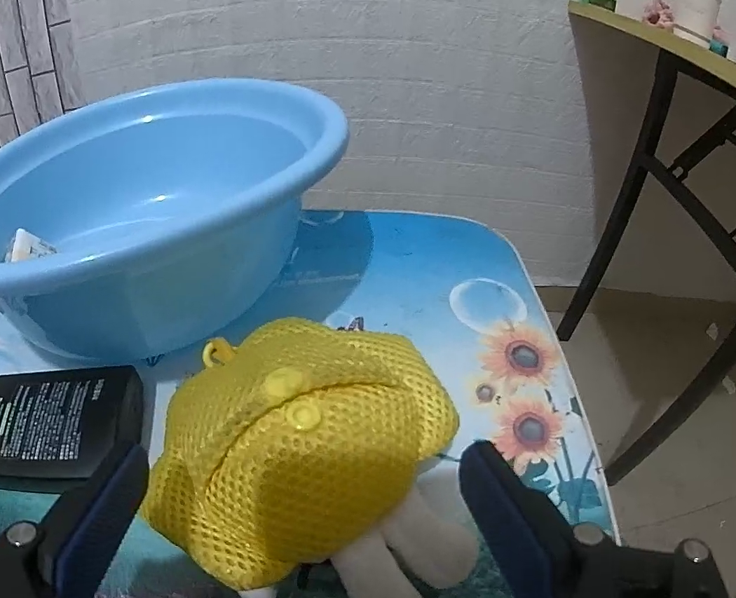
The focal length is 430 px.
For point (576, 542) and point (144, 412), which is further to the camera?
point (144, 412)

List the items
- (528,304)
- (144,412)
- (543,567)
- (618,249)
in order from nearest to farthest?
(543,567)
(144,412)
(528,304)
(618,249)

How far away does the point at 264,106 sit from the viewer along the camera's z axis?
27.5 centimetres

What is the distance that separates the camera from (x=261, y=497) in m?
0.107

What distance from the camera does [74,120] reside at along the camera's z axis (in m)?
0.256

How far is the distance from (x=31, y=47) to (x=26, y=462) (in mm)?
860

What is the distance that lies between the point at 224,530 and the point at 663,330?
131.5 cm

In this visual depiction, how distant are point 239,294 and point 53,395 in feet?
0.334

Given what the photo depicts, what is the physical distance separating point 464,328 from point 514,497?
15.8 centimetres

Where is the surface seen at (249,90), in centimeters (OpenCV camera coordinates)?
(-8.0, -15.3, 27.8)

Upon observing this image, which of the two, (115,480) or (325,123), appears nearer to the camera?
(115,480)

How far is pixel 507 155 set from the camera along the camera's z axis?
781mm

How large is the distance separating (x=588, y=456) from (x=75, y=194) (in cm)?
37.5

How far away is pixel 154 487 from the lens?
11.9 cm

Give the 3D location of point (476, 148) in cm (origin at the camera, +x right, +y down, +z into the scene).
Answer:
(21.3, -28.7, 77.3)

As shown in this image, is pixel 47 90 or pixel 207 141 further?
pixel 47 90

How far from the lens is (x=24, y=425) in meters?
0.138

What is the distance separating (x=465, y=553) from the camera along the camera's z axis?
121 millimetres

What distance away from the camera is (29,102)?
613mm

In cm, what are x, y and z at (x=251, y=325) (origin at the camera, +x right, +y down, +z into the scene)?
(-6.3, 1.4, 22.8)

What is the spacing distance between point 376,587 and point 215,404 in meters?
0.078

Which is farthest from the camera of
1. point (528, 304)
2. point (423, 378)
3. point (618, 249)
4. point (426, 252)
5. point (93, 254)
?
point (618, 249)

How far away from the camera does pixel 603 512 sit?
155 mm
